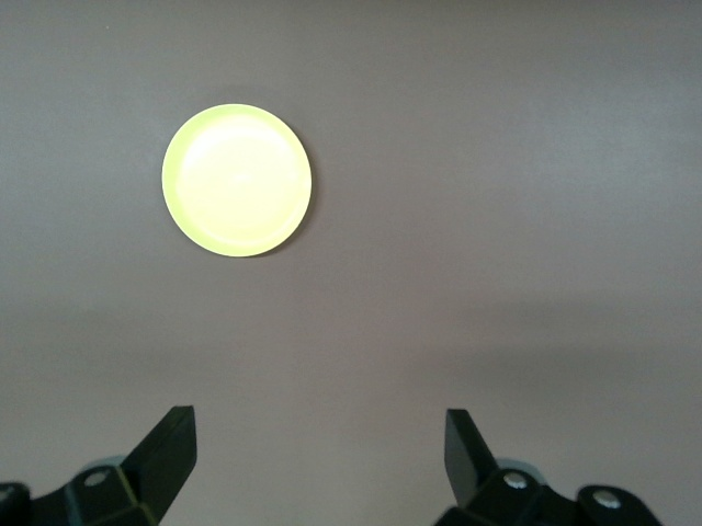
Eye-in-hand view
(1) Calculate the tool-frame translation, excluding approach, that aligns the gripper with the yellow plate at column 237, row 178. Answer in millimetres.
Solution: The in-plane displacement from the gripper axis to the yellow plate at column 237, row 178 amounts to 132 mm to the left and 125 mm up.
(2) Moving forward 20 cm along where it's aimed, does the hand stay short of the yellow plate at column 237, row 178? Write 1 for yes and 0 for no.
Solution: 1
